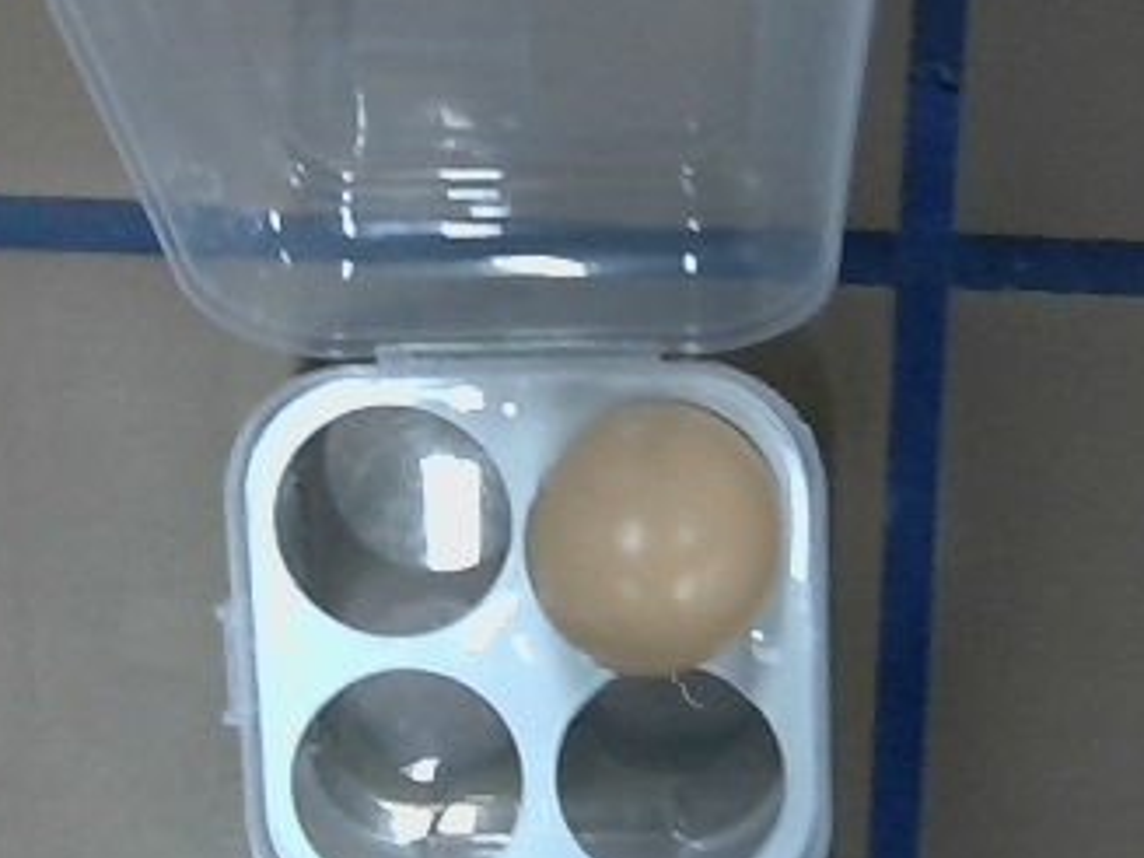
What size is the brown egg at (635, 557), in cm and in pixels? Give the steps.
Physical span ≈ 4.4 cm
Endpoints: (561, 632), (751, 441)
Apparent span = sqrt((751 - 561)^2 + (632 - 441)^2) = 269 px
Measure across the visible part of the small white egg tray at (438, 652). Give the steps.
Physical span ≈ 10.1 cm
Endpoints: (229, 655), (824, 648)
Apparent span = sqrt((824 - 229)^2 + (655 - 648)^2) = 595 px
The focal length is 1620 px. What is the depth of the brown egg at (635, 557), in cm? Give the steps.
Distance = focal length * physical span / apparent span = 1620 * 4.4 / 269 = 26.5 cm
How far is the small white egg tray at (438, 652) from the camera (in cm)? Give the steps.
Distance = focal length * physical span / apparent span = 1620 * 10.1 / 595 = 27.5 cm
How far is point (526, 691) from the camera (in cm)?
28.1
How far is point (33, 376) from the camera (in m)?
0.306
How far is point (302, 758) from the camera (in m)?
0.287
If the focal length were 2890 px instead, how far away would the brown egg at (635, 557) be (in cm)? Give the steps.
Distance = focal length * physical span / apparent span = 2890 * 4.4 / 269 = 47.3 cm
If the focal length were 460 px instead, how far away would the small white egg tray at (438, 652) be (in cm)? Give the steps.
Distance = focal length * physical span / apparent span = 460 * 10.1 / 595 = 7.8 cm
